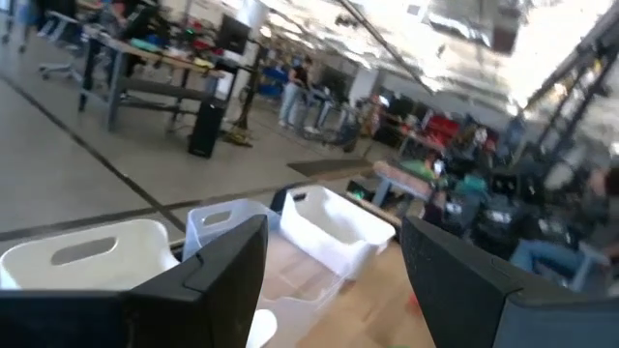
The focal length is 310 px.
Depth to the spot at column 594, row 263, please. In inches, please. 17.1 inches
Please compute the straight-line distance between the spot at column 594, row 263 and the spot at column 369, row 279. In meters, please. 0.326 meters
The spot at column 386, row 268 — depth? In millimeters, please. 631 millimeters
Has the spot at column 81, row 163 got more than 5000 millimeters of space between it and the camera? nope
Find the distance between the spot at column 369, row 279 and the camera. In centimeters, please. 56.7 centimeters
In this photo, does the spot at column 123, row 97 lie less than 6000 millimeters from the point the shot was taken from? yep
